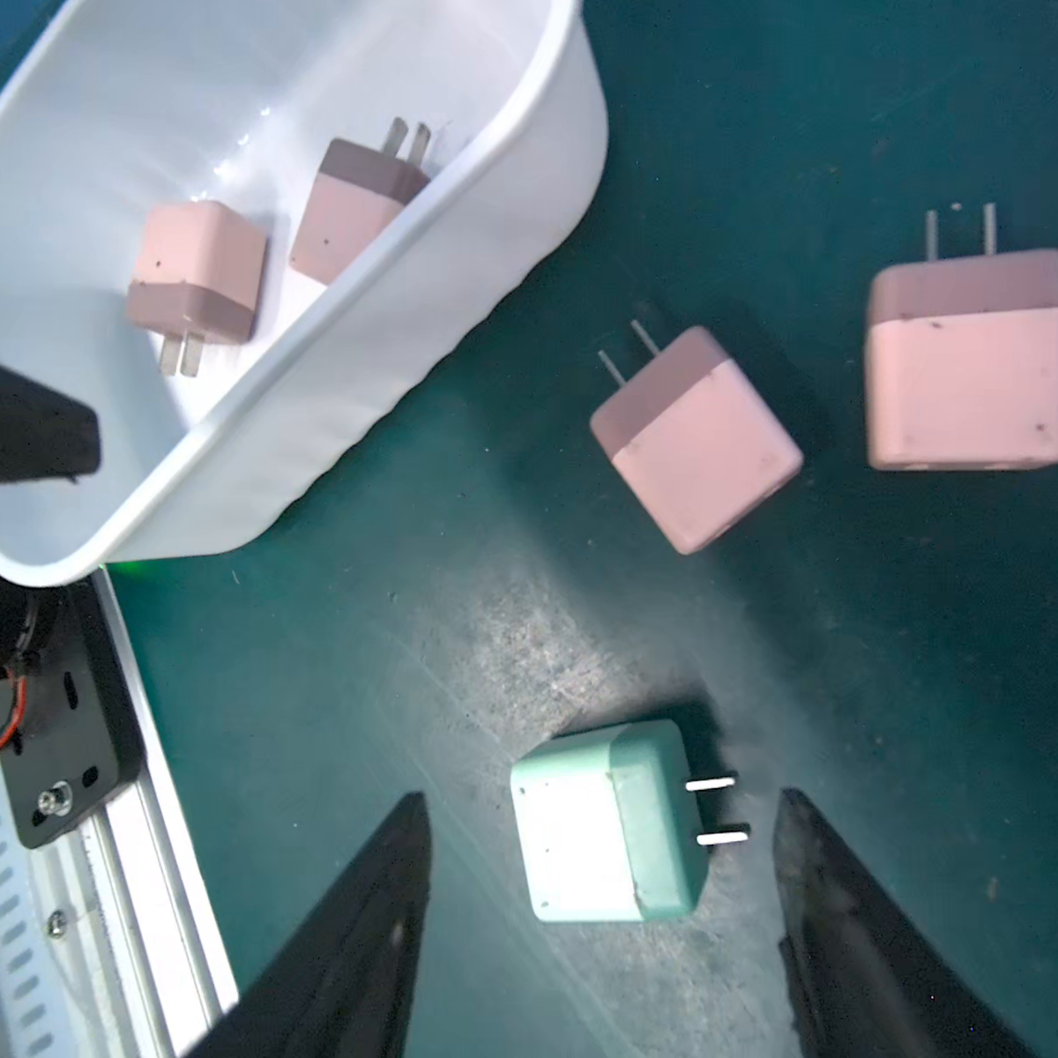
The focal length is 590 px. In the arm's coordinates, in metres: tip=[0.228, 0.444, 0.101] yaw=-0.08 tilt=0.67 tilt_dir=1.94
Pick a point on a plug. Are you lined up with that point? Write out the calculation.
Plug: pixel (973, 321)
Where the gripper would land if lowered vertically: (699, 729)
Error right in the picture ~ 0.069 m
Error up in the picture ~ 0.096 m
Picture right, in the arm's axes = (cos(yaw), sin(yaw)) = (cos(-0.08), sin(-0.08)) = (0.997, -0.080)
Picture up, in the arm's axes = (-sin(yaw), cos(yaw)) = (0.080, 0.997)
Move = error right * picture right + error up * picture up = 0.069 * (0.997, -0.080) + 0.096 * (0.080, 0.997) = (0.076, 0.090) m
New position = tip + move = (0.228, 0.444) + (0.076, 0.090) = (0.304, 0.534) m
Length of the move = sqrt(0.076**2 + 0.090**2) = 0.118 m
Lined up (within 0.02 m)? 0.118 >= 0.02, so no
